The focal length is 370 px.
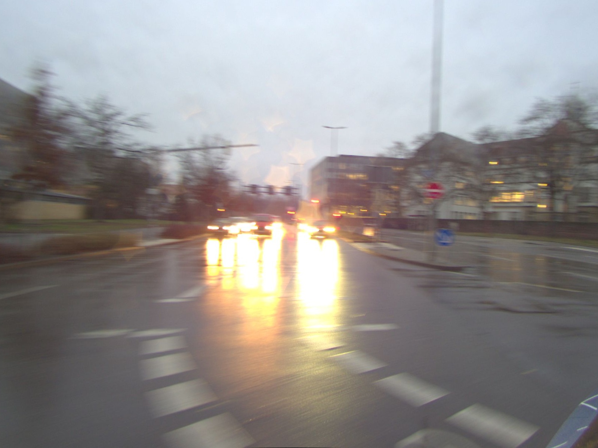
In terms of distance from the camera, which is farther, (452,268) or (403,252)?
(403,252)

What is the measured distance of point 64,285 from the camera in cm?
803

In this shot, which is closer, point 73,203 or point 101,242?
point 101,242

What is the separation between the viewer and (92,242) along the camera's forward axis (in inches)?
599

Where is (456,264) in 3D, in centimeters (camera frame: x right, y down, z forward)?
(496, 124, 1174)

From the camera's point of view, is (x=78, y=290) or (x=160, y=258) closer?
(x=78, y=290)

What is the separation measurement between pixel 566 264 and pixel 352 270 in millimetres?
7874

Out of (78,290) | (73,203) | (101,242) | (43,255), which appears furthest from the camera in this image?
(73,203)

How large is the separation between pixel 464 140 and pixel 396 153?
21.8 metres

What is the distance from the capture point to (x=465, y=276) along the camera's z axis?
998 cm

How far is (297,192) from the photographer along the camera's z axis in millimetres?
70533

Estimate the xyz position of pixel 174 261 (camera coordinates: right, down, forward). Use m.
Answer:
(-4.33, 1.24, 12.84)

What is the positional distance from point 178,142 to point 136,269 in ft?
232

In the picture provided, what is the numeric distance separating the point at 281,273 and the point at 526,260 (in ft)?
33.3

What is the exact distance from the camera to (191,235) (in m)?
27.3

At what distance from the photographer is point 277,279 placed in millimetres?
9241

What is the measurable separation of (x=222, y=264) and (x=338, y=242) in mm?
12602

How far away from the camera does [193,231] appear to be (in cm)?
2792

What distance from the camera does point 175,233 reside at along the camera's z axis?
25207 mm

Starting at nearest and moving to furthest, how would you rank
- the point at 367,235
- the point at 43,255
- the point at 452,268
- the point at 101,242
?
the point at 452,268
the point at 43,255
the point at 101,242
the point at 367,235

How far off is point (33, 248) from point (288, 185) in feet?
192

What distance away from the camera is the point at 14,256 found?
11.7 meters

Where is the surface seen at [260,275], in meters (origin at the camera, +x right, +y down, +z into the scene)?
(-1.02, 1.31, 9.80)
